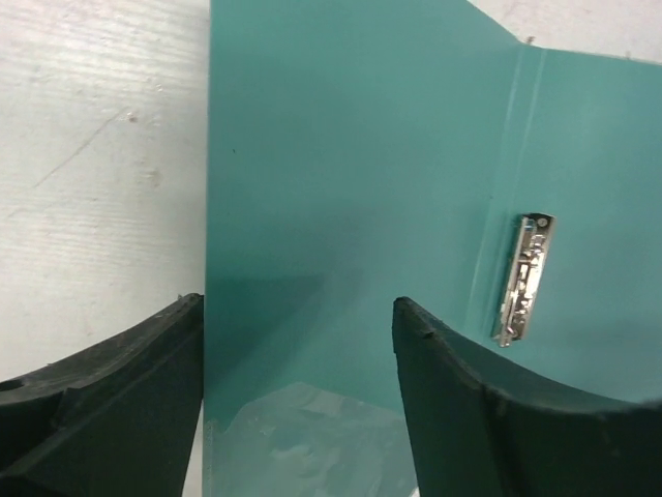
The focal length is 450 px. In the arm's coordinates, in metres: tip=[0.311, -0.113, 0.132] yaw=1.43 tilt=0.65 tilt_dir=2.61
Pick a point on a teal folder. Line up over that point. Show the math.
Teal folder: at (407, 128)
Where the gripper would land: (258, 237)
Error right in the image ~ 0.090 m
Error up in the image ~ 0.054 m
Image right, in the arm's axes = (cos(yaw), sin(yaw)) = (cos(1.43), sin(1.43)) = (0.140, 0.990)
Image up, in the arm's axes = (-sin(yaw), cos(yaw)) = (-0.990, 0.140)
Move = error right * image right + error up * image up = 0.090 * (0.140, 0.990) + 0.054 * (-0.990, 0.140) = (-0.041, 0.097) m
New position = tip + move = (0.311, -0.113) + (-0.041, 0.097) = (0.270, -0.016) m
Distance to move = sqrt((-0.041)**2 + 0.097**2) = 0.105 m
Lined up to begin with (within 0.02 m)? 0.105 >= 0.02, so no
